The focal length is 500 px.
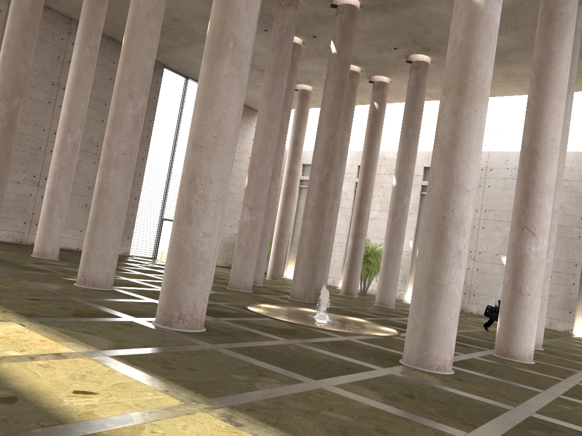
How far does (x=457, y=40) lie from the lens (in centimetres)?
854

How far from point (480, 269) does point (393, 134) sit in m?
9.13

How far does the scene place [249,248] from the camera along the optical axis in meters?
16.8

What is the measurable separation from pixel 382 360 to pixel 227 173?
4.01 meters

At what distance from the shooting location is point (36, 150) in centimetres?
2230

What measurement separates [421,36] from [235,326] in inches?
577

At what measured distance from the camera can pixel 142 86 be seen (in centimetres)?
1177

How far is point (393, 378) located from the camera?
6.99 m

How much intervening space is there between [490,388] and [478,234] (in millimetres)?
18904

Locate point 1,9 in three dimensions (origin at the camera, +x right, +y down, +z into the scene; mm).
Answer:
(-11911, -8591, 20731)

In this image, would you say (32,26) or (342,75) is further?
(342,75)

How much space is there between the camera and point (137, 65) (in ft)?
38.3

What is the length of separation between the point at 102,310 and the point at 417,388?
17.5ft

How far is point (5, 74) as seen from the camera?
45.6ft

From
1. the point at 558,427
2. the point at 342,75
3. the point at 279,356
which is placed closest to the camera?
the point at 558,427

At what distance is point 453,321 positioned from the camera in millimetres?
8101

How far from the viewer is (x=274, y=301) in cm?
1529

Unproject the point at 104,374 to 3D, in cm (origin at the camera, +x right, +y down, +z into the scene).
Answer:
(-184, 155, 498)

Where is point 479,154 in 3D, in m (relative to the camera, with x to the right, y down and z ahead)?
(3.12, -1.06, 8.36)

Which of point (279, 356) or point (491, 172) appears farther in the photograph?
point (491, 172)

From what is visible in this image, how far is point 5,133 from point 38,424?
1261 centimetres

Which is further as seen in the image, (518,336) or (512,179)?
(512,179)

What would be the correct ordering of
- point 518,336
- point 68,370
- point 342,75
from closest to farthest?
point 68,370 → point 518,336 → point 342,75
